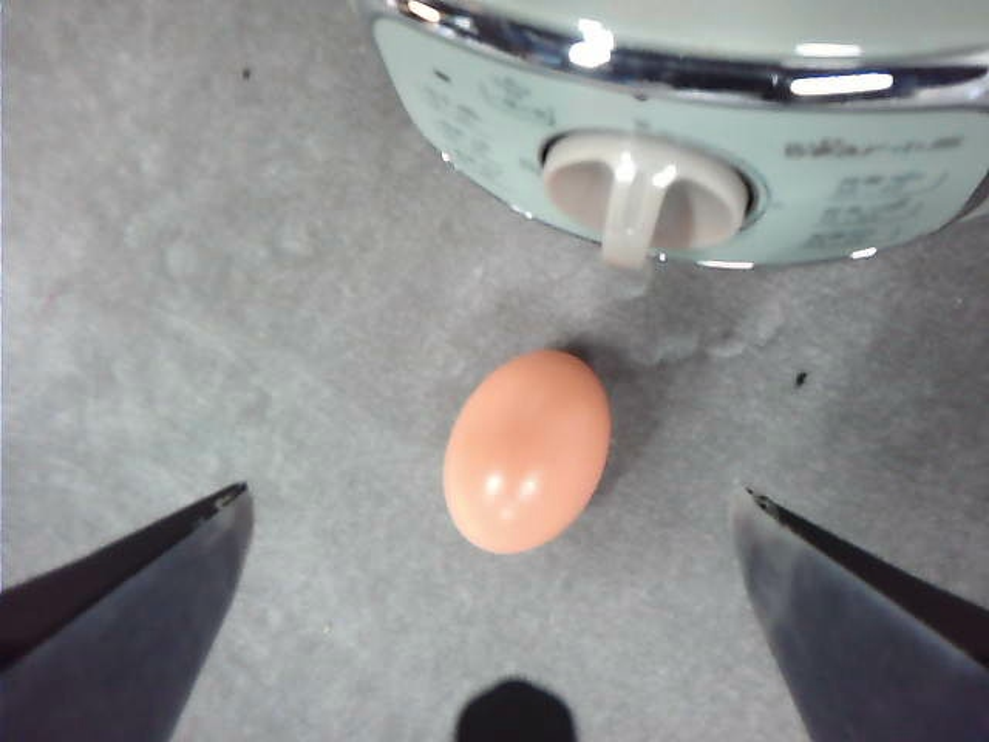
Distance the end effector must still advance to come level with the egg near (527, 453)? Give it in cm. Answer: Roughly 4.6 cm.
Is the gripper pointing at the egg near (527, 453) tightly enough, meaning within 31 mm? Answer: yes
